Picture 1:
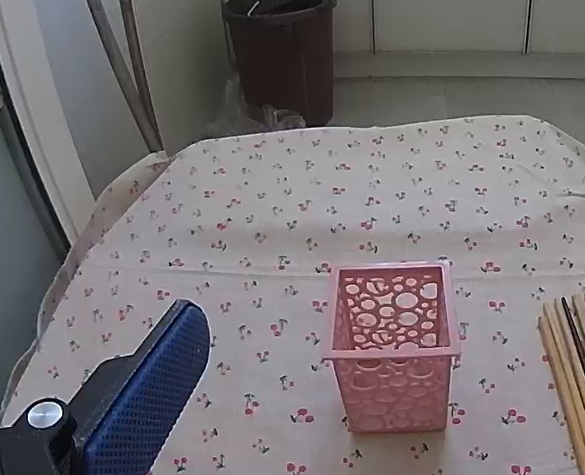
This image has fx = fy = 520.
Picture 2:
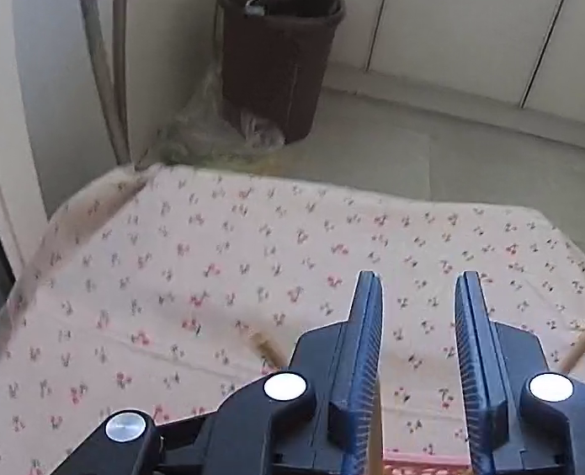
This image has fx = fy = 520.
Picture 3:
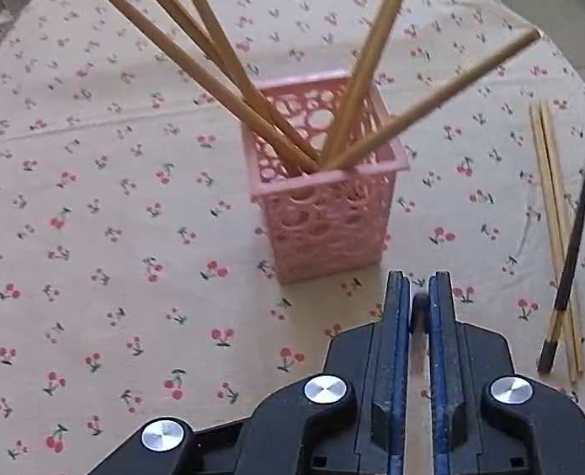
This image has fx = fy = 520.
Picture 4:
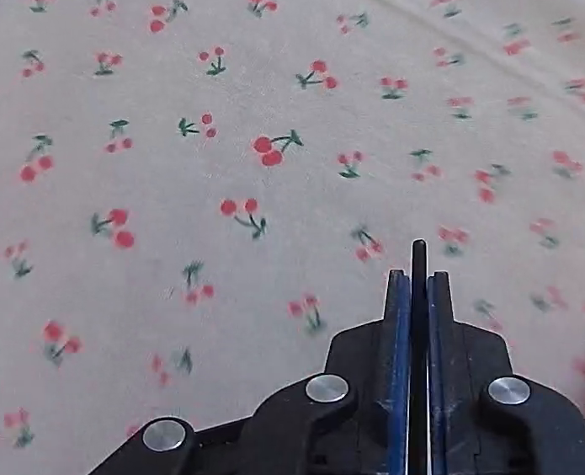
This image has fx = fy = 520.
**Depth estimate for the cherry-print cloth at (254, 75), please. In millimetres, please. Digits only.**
200

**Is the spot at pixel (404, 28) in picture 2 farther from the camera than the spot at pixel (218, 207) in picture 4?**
yep

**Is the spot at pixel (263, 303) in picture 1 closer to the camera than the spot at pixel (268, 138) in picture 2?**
yep

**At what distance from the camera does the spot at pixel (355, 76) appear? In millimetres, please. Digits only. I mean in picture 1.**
1357

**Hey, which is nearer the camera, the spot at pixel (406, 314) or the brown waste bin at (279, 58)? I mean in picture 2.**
spot at pixel (406, 314)

